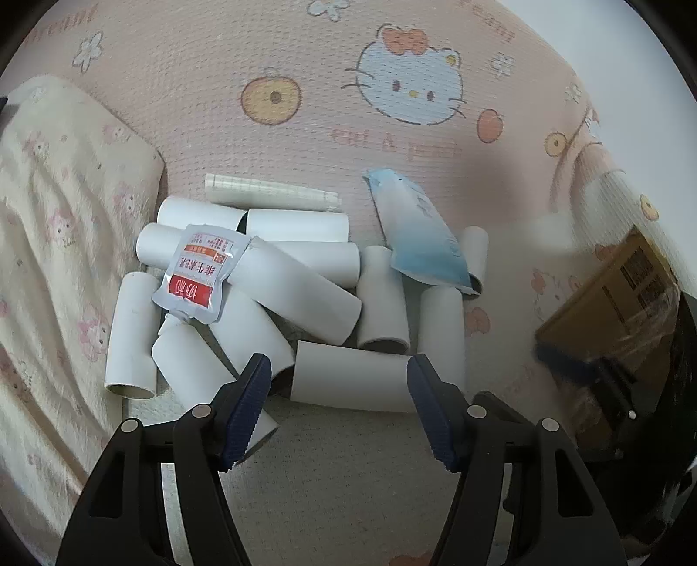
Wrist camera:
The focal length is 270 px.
The scene depth at point <459, 110> is 33 centimetres.
The scene depth at point <478, 224> is 40 centimetres.
The scene depth at point <127, 223> is 18 centimetres.
The scene depth at point <355, 433> is 18 centimetres.
